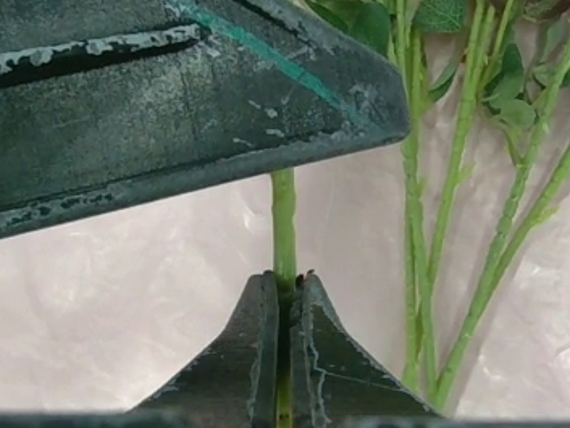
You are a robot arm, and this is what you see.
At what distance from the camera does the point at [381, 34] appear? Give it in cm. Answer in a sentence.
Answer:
The z-distance from the camera to the point at [381, 34] is 34.2 cm.
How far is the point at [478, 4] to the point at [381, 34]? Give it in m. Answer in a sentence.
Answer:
The real-world distance between the point at [478, 4] and the point at [381, 34] is approximately 0.057 m.
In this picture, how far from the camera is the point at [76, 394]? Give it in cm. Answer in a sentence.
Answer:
Relative to the camera, the point at [76, 394] sits at a depth of 32.8 cm.
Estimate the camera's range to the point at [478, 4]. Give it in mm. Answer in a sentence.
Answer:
Looking through the camera, the point at [478, 4] is about 356 mm away.
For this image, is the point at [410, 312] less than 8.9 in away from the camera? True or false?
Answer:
False
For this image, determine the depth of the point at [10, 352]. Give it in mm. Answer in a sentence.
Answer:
The camera sees the point at [10, 352] at a depth of 339 mm.
